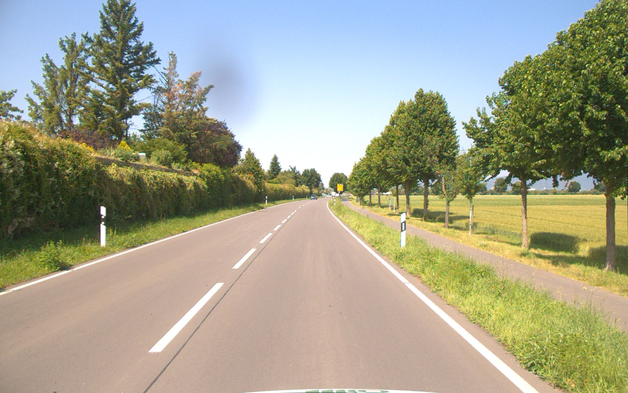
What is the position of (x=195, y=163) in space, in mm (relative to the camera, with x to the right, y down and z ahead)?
(-8722, -2018, 37223)

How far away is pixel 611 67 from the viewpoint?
15700 mm

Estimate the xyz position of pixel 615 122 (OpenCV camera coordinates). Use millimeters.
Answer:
(8771, -1986, 15626)

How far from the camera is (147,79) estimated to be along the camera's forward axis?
39093 mm

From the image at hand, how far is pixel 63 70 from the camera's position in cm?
3933

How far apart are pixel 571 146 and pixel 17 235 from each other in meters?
16.0

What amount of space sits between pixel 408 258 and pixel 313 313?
547cm

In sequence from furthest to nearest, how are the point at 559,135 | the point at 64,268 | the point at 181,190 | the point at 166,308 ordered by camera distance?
the point at 181,190 > the point at 559,135 > the point at 64,268 > the point at 166,308

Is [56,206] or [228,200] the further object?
[228,200]

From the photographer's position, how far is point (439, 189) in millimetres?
41343

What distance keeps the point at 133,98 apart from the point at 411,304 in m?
34.8

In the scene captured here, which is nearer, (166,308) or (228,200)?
(166,308)

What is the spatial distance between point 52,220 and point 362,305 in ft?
37.9

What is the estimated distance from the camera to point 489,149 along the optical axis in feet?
76.4

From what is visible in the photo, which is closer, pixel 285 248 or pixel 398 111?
pixel 285 248

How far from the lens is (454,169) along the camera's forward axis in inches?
1523

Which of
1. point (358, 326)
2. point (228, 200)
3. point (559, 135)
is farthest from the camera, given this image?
point (228, 200)

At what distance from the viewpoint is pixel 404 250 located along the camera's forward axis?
1275 cm

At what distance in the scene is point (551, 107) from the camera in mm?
16169

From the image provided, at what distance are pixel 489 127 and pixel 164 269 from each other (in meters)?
18.1

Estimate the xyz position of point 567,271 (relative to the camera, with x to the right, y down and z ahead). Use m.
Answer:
(7.63, 2.28, 16.22)

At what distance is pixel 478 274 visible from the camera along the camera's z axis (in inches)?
370

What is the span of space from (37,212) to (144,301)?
28.7 feet
